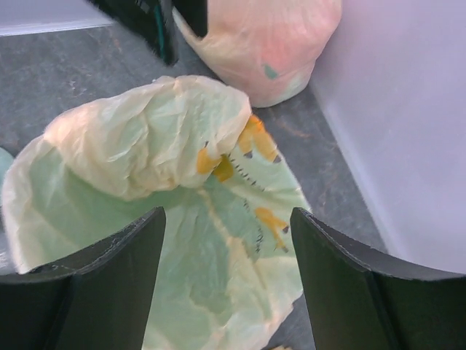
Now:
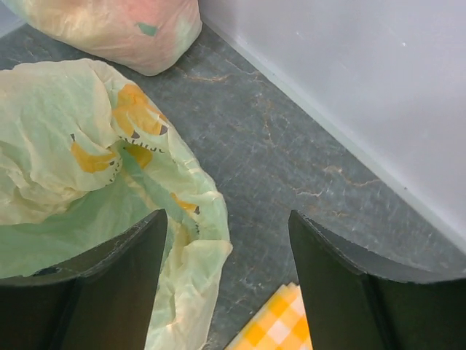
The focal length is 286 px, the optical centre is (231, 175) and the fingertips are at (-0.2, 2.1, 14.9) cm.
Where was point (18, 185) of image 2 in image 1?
[138, 164]
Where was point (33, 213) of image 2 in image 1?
[131, 191]
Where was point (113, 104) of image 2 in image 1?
[244, 125]
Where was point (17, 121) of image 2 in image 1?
[182, 116]
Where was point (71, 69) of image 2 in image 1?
[232, 91]
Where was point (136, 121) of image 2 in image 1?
[257, 144]
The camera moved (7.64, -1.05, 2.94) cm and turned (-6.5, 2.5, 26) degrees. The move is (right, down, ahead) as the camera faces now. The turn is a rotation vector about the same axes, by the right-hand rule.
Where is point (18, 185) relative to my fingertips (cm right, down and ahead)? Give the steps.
Same point in image 1: (138, 164)
Lens distortion: small
With the camera's turn undone = (138, 164) rotated by (6.5, -2.5, -26) degrees = (122, 178)
Shift in x = 122 - 18 = 104 px
Pixels from centre = 122 - 231 = -109 px
Depth = (focal length * move right - pixels from centre * move ahead) / shift = (286 * 7.64 - (-109) * 2.94) / 104 = (2185.04 - (-320.46)) / 104 = 2505.5 / 104 = 24.1 cm
Right of the camera ≈ -18.2 cm
Down from the camera ≈ 0.8 cm
Offset = (right, down, depth) - fingertips = (-18.2, 0.8, 24.1) - (-0.2, 2.1, 14.9) = (-18.0, -1.3, 9.2) cm
Would the fingertips close on that exact spot? no
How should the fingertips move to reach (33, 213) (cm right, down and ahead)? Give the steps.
Same point in image 1: (131, 191)
Lens distortion: small
With the camera's turn undone = (131, 191) rotated by (6.5, -2.5, -26) degrees = (128, 205)
Shift in x = 128 - 33 = 95 px
Pixels from centre = 128 - 231 = -103 px
Depth = (focal length * move right - pixels from centre * move ahead) / shift = (286 * 7.64 - (-103) * 2.94) / 95 = (2185.04 - (-302.82)) / 95 = 2487.86 / 95 = 26.2 cm
Right of the camera ≈ -18.4 cm
Down from the camera ≈ 3.5 cm
Offset = (right, down, depth) - fingertips = (-18.4, 3.5, 26.2) - (-0.2, 2.1, 14.9) = (-18.2, 1.4, 11.3) cm
Would the fingertips close on that exact spot? no
